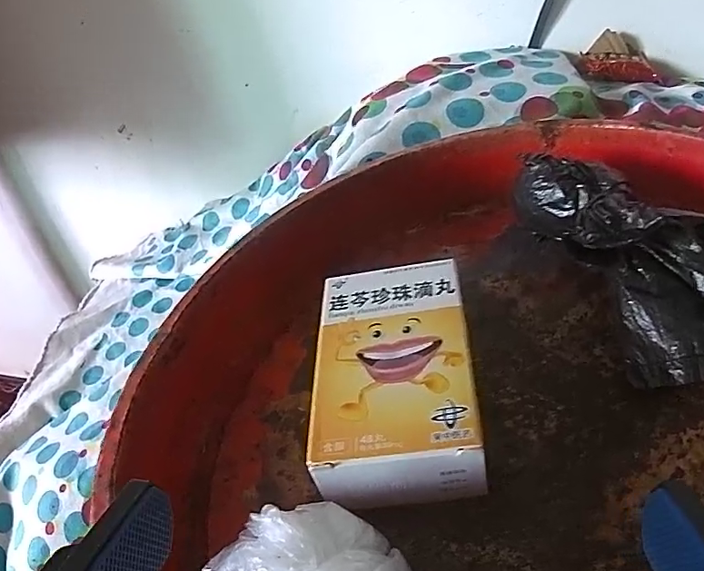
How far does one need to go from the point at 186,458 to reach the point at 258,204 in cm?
37.6

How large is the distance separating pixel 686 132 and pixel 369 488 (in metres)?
0.225

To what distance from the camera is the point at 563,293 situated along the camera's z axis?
0.225 meters

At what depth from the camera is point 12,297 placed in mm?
908

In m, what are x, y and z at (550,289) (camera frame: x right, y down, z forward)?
(0.085, 0.001, 0.229)

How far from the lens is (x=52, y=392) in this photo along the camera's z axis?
0.480 metres

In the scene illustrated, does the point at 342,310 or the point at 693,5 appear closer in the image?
the point at 342,310

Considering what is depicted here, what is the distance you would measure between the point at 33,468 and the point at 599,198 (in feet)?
1.353

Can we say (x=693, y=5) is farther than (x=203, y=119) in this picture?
No

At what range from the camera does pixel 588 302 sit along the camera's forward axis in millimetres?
217

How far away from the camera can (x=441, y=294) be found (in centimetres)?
19.4

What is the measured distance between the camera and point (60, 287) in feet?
2.745

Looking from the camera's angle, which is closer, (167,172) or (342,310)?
(342,310)

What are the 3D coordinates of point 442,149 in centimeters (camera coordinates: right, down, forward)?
(4.4, -6.8, 27.1)

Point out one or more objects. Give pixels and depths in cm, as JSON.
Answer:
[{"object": "black plastic bag", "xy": [653, 271], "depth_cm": 18.5}, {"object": "yellow medicine box", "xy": [394, 381], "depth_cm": 17.0}]

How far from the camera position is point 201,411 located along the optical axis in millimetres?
206

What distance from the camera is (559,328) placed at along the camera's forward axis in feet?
0.691

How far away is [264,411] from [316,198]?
10.2 cm
